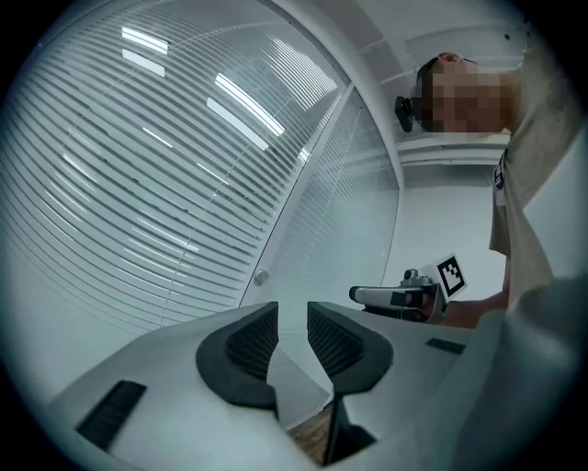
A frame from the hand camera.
Operator: Compute the depth difference, pixel 399,224 minus pixel 195,257. Give it in millimeters.
Robot: 966 mm.
Operator: Which is nearer to us in this shot, pixel 390,195 or pixel 277,250?
Robot: Pixel 277,250.
Operator: How far is pixel 306,128 from where the picture was taken in millimeters?
Robot: 419 mm.
Operator: What depth would a depth sensor at the camera report for pixel 239,281 in millimeters?
Robot: 320 mm.
Operator: Quick one: depth of pixel 295,126 in millimeters?
Robot: 391 mm.
Operator: Pixel 306,128 and pixel 277,250: distance in millimeters?
Robot: 435 mm.
